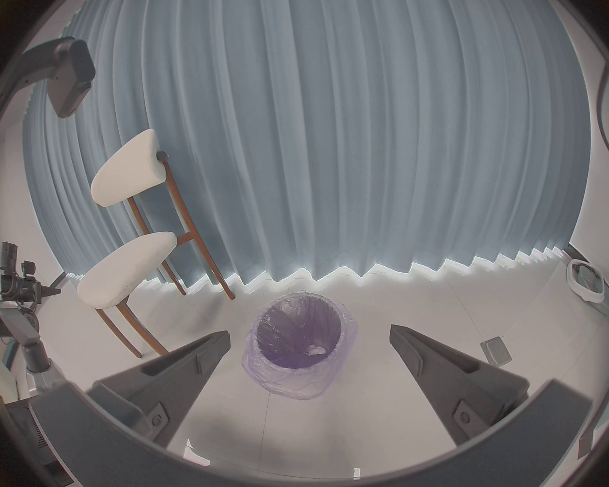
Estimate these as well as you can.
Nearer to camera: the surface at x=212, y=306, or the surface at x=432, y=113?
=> surface at x=432, y=113
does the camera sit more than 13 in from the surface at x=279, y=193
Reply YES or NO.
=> YES
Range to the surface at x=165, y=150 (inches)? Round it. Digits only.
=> 23
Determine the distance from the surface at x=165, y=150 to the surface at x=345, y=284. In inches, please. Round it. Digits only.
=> 41
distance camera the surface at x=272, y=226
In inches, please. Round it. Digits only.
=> 30
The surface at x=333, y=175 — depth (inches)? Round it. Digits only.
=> 26
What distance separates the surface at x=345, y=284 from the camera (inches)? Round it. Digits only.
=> 34
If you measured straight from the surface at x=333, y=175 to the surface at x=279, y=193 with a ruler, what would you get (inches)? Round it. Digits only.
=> 9
